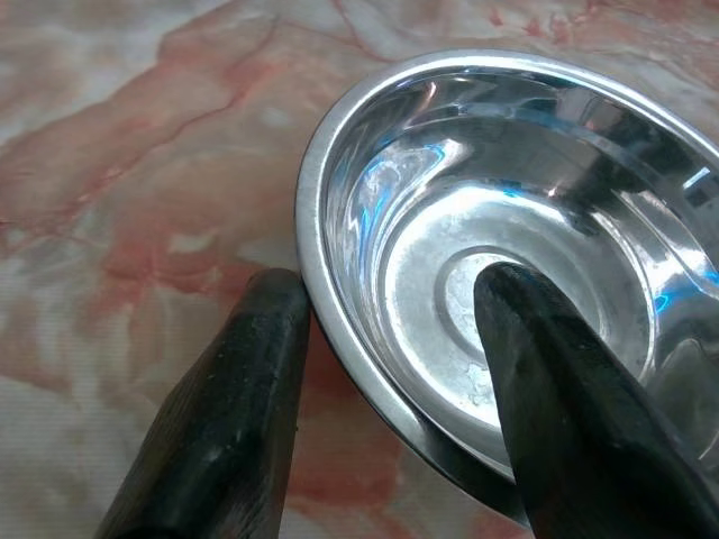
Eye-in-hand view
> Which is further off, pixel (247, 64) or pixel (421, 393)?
Pixel (247, 64)
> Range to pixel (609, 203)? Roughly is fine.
~0.17 meters
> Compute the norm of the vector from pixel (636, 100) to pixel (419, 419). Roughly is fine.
~0.14 meters
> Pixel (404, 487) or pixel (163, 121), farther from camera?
Pixel (163, 121)
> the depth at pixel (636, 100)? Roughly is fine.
~0.16 meters
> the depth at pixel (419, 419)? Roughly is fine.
~0.08 meters
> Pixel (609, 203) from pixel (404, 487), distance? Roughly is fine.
~0.13 meters
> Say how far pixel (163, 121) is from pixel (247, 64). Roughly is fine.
~0.05 meters
